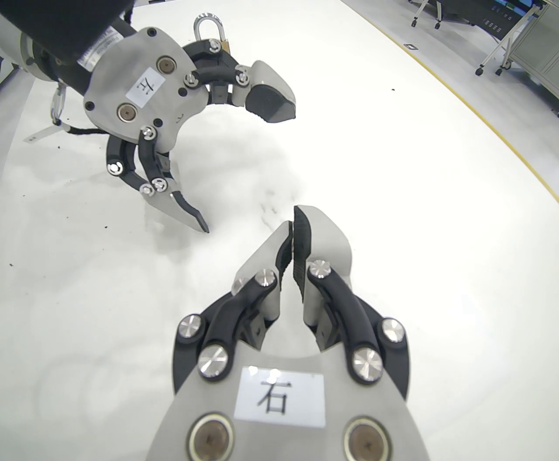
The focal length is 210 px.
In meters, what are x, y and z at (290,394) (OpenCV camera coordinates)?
(0.001, 0.043, 0.049)

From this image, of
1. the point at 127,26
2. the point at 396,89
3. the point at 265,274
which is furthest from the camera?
the point at 396,89

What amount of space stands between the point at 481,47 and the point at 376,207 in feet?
11.96

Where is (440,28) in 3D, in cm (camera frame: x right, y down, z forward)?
(190.6, -237.0, 242.0)

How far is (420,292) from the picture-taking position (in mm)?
163

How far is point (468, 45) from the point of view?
7.398 feet

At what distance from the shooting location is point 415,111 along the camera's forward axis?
10.60 inches

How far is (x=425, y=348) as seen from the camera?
5.71 inches

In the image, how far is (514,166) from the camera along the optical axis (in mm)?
240

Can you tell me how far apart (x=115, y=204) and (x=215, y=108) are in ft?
0.52

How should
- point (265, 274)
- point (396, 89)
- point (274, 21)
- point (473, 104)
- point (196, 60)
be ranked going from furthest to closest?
1. point (473, 104)
2. point (274, 21)
3. point (396, 89)
4. point (196, 60)
5. point (265, 274)

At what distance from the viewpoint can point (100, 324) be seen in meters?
0.14

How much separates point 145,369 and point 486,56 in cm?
365.4

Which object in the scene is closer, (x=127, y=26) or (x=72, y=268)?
(x=127, y=26)

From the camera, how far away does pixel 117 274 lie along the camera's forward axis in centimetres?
15.7

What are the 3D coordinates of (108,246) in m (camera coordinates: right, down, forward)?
(-0.151, 0.023, 0.166)

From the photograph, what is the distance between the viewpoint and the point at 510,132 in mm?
1514

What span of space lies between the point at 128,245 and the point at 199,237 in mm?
61

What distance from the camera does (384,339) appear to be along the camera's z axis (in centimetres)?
6.1

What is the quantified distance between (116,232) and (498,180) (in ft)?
1.29

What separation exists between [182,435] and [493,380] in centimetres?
20.9

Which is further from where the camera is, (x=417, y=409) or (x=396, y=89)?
(x=396, y=89)
